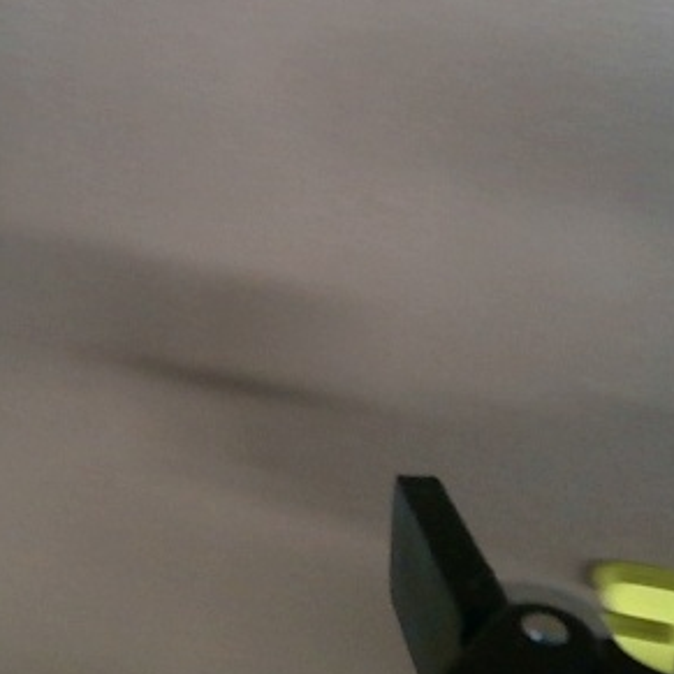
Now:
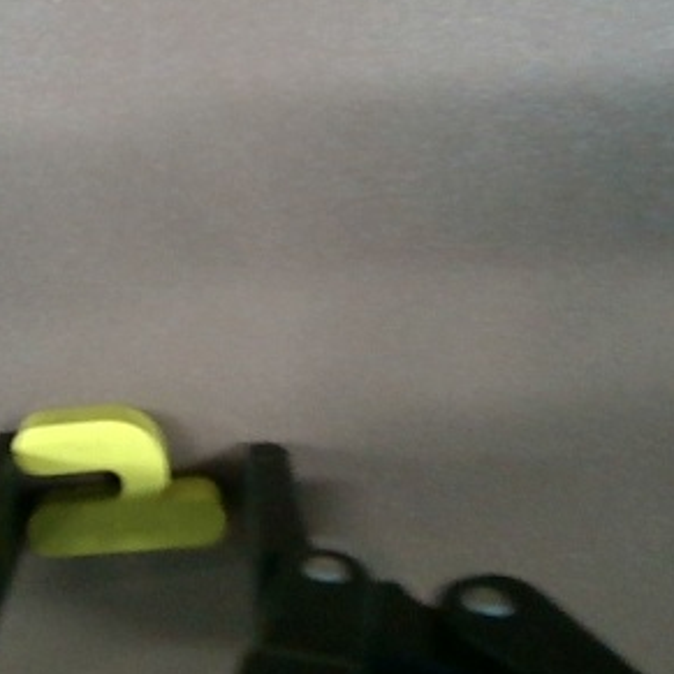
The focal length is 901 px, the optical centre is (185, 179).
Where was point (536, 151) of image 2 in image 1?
out of view
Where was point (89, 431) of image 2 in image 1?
out of view
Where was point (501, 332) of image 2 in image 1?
out of view
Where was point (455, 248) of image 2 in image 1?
out of view
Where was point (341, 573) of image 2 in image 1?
on the gripper
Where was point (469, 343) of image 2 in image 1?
out of view
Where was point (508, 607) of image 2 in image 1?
on the gripper
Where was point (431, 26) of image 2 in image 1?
out of view
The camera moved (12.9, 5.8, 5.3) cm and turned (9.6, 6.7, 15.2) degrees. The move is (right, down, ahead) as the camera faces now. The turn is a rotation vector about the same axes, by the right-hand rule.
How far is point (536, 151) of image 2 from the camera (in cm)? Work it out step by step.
Match in image 1: out of view, so can't triangulate
Estimated depth ≈ 14.7 cm
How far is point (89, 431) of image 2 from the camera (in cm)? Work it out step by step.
Match in image 1: out of view, so can't triangulate
Estimated depth ≈ 14.7 cm
